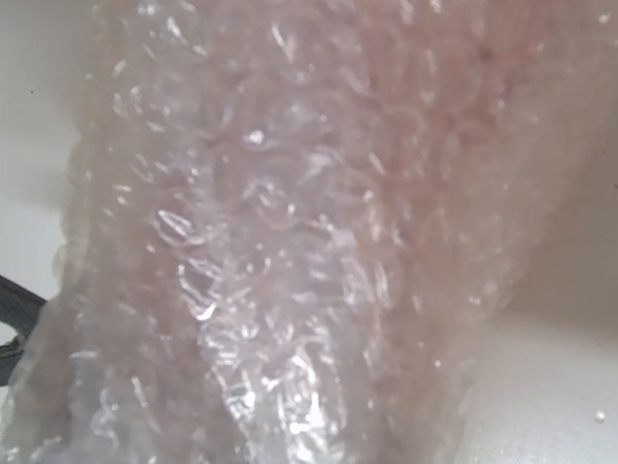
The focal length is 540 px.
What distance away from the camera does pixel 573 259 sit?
14.6 centimetres

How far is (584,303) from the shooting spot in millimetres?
144

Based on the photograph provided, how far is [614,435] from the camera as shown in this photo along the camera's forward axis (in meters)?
0.14

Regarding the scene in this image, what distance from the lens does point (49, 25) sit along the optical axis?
247 millimetres

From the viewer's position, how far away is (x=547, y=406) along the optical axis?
148 mm

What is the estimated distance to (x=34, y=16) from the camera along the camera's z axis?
0.25 meters

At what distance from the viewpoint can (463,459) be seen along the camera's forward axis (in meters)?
0.16

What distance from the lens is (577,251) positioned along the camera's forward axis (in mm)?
145
